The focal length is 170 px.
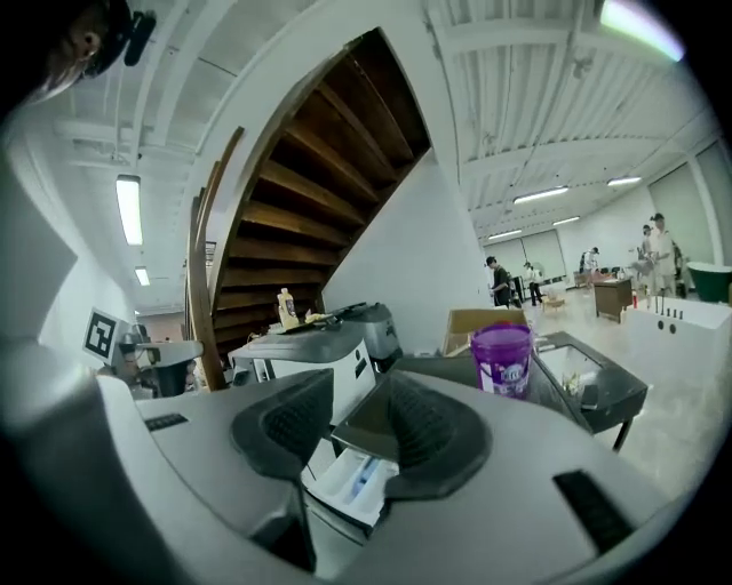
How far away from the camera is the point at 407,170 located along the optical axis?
152.8cm

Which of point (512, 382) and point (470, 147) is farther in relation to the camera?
point (470, 147)

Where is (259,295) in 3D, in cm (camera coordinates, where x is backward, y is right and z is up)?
(-155.1, -103.9, -7.2)

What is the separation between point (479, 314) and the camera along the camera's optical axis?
111.2 centimetres

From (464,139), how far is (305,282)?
7.988ft

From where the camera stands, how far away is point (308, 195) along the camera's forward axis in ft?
3.545

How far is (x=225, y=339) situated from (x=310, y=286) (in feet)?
3.753

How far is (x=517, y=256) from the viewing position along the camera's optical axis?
12.675ft

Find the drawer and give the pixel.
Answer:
(349, 481)

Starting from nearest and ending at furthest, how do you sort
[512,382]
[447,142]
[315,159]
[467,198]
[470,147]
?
[512,382] < [315,159] < [447,142] < [470,147] < [467,198]

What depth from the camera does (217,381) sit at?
3.543 ft

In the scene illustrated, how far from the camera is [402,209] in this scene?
1.638 m

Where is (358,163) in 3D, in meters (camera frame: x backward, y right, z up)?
(-1.246, -0.047, 1.028)

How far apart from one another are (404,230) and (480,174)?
5.187 feet

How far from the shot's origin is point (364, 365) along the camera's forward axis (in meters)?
0.843

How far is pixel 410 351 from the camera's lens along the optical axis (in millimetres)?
1687

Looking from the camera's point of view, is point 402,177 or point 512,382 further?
point 402,177

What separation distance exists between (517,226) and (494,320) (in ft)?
14.007
